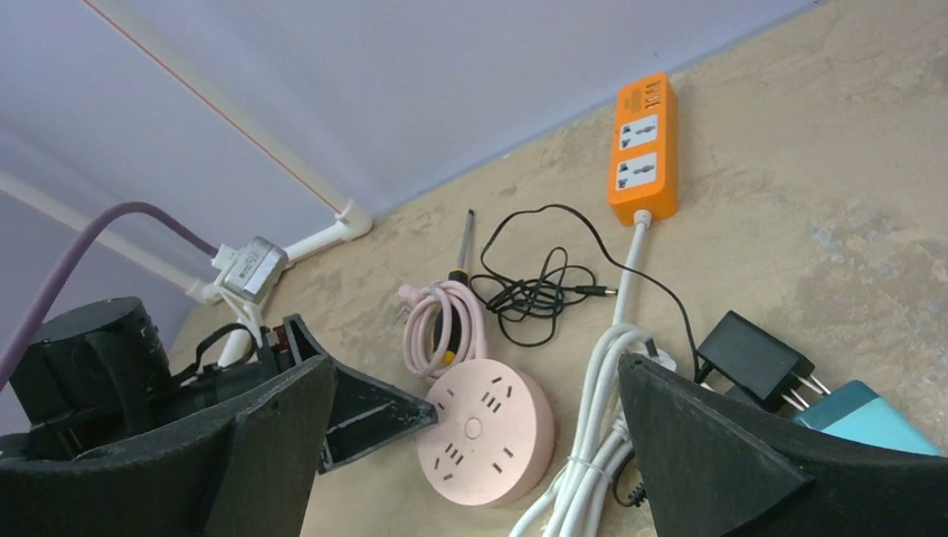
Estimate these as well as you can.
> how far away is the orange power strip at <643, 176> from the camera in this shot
About 39.5 centimeters.
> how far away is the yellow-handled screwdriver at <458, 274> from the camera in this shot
About 47.2 centimeters.
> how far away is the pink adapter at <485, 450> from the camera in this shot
About 33.4 centimeters.
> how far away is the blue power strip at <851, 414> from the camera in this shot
About 23.3 centimeters.
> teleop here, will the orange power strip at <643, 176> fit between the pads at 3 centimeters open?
no
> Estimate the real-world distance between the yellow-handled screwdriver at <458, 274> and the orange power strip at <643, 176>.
Just about 19.0 centimeters.
